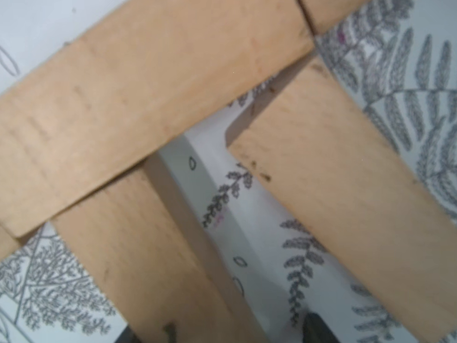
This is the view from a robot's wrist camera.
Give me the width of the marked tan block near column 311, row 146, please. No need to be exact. approx. 1 in
